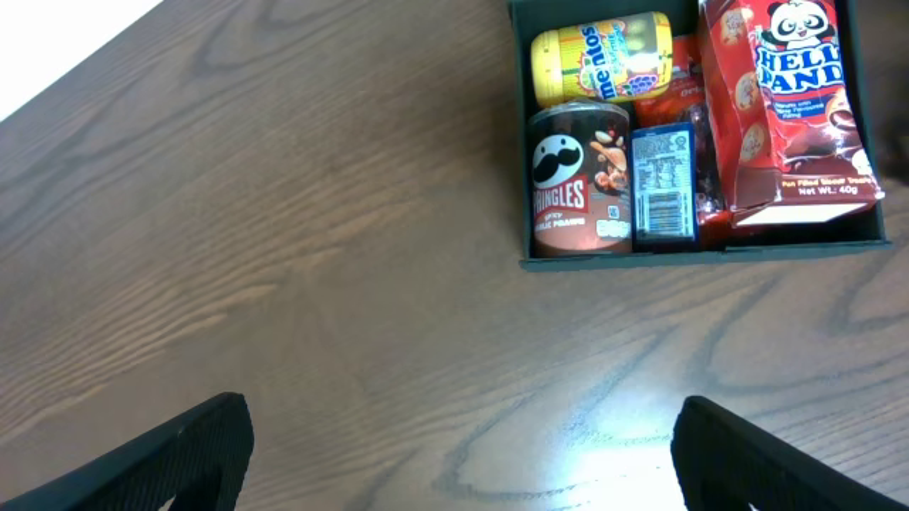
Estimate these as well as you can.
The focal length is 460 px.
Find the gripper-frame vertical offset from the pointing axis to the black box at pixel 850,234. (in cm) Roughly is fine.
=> 3 cm down
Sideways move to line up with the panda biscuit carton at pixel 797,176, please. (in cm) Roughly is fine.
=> 18 cm right
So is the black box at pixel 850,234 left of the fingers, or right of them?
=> right
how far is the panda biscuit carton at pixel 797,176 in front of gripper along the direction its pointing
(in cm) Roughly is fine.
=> 16 cm
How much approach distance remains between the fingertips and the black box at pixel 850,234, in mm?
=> 166 mm
